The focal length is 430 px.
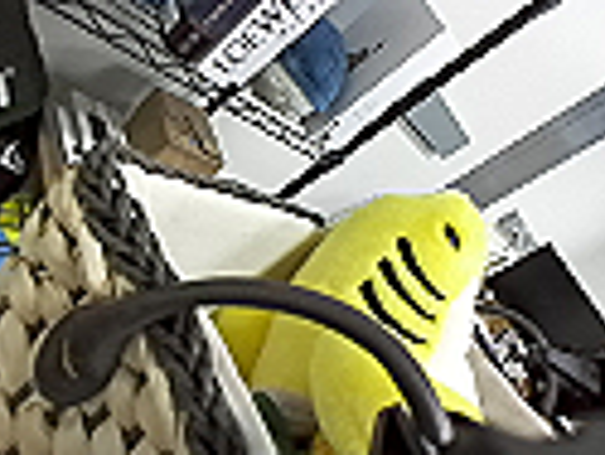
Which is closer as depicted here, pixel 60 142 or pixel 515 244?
pixel 60 142

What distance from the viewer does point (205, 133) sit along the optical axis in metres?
0.908

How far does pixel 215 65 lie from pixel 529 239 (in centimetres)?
263.9

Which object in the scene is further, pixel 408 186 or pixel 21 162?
pixel 408 186

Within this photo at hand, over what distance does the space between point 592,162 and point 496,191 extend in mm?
581

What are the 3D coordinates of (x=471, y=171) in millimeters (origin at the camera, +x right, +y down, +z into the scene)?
(725, -238, 1815)

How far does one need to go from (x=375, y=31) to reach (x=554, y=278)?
65.22 inches

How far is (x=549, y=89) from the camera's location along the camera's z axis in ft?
4.839

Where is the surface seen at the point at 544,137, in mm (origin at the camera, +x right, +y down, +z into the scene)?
(1013, -376, 1757)

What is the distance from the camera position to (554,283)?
186.8 centimetres

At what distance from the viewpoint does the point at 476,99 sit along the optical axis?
1403mm

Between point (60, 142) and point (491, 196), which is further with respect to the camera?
point (491, 196)

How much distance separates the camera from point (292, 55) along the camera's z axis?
0.599m

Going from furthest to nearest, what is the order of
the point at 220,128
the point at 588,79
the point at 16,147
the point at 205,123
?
the point at 588,79 > the point at 220,128 > the point at 205,123 > the point at 16,147

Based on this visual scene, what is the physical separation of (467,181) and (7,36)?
1.681 m

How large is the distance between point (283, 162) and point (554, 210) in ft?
6.685

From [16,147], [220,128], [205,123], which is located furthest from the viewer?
[220,128]

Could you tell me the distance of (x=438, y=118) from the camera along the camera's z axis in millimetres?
1368

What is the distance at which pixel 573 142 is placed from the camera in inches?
74.26

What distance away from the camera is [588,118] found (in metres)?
1.733

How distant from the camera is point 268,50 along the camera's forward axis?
55.4 centimetres

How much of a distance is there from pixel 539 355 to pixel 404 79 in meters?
0.446

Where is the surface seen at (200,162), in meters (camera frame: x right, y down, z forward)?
(-0.197, -0.127, 0.869)
